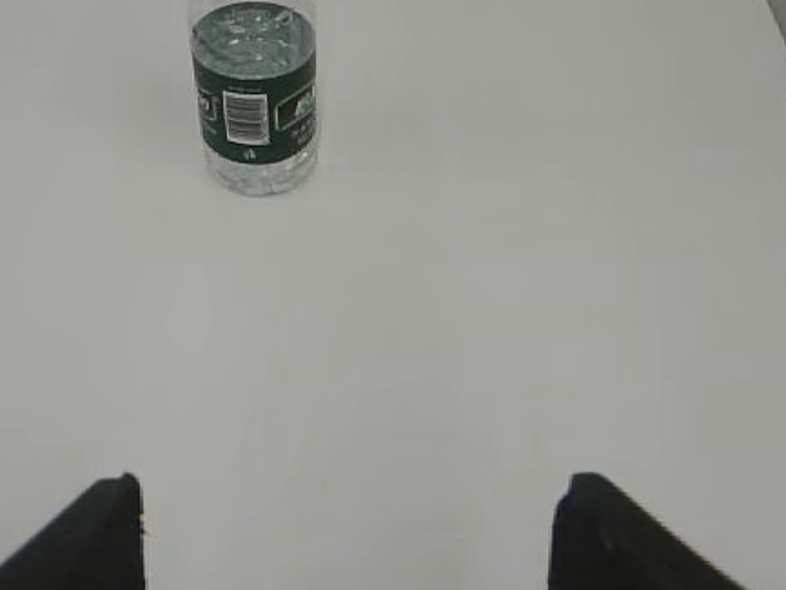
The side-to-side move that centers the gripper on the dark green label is 3cm to the left.
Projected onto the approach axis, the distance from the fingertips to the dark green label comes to 34cm.
